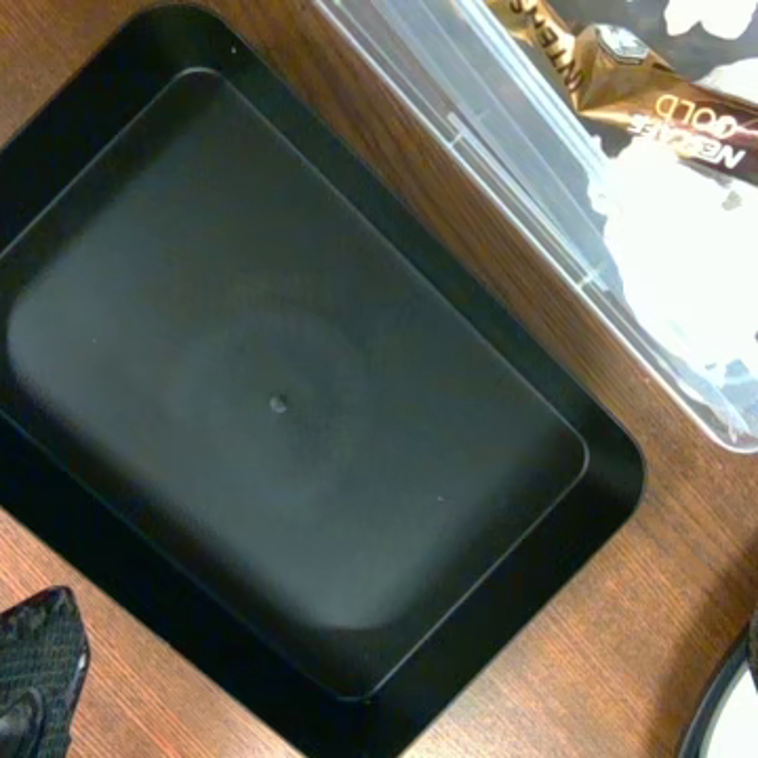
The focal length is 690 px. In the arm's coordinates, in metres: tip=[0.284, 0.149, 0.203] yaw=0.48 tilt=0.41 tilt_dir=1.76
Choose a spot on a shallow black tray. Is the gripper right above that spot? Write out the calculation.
Shallow black tray: at (175, 333)
Going straight down, the gripper lands at: (360, 424)
Error right in the image ≈ -0.079 m
Error up in the image ≈ 0.040 m
Image right, in the arm's axes = (cos(yaw), sin(yaw)) = (cos(0.48), sin(0.48)) = (0.887, 0.462)
Image up, in the arm's axes = (-sin(yaw), cos(yaw)) = (-0.462, 0.887)
Move = error right × image right + error up × image up = -0.079 × (0.887, 0.462) + 0.040 × (-0.462, 0.887) = (-0.089, -0.001) m
Goal = tip + move = (0.284, 0.149) + (-0.089, -0.001) = (0.195, 0.148) m
Distance to move = √((-0.089)² + (-0.001)²) = 0.089 m
Lined up (within 0.02 m)? 0.089 ≥ 0.02, so no
